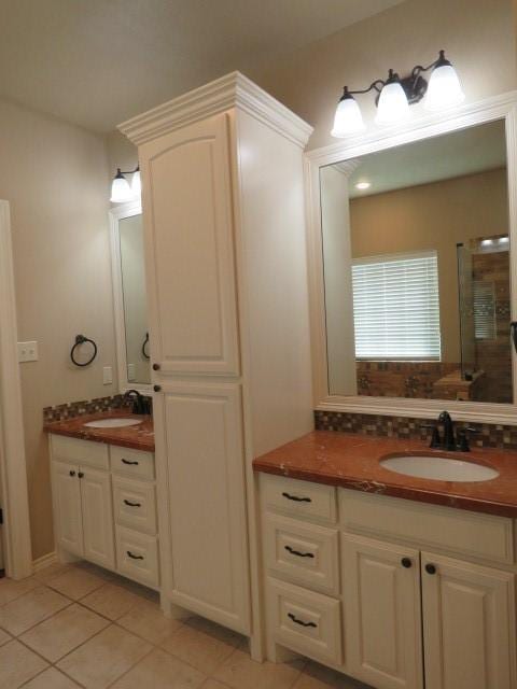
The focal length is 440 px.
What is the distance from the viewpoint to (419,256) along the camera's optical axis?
1.93m

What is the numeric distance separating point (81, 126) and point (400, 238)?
7.25 ft

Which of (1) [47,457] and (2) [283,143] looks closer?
(2) [283,143]

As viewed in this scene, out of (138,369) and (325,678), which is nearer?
(325,678)

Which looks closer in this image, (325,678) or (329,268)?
(325,678)

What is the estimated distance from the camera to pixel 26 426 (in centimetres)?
257

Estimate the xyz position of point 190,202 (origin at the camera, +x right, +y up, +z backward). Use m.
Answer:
(-0.29, 0.59, -1.85)

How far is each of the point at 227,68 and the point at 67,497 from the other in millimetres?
2545

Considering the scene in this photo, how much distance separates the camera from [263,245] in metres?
1.84

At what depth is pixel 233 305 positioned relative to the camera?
68.9 inches

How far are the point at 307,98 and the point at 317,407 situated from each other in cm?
152

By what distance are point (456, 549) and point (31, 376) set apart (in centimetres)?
234

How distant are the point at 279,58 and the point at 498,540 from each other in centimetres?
231

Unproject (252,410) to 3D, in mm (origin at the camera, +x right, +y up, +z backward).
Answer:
(-24, -264, -1758)

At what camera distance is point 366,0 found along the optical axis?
1.88 metres

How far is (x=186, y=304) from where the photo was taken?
6.18 feet

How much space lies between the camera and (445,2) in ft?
5.90

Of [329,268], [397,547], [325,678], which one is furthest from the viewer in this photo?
[329,268]

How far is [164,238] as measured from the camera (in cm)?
194

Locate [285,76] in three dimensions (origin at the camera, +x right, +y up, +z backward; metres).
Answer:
(0.14, 1.36, -2.23)

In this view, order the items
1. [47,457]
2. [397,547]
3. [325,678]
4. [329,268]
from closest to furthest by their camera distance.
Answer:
1. [397,547]
2. [325,678]
3. [329,268]
4. [47,457]

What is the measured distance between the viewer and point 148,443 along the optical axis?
7.01ft

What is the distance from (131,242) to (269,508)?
80.0 inches
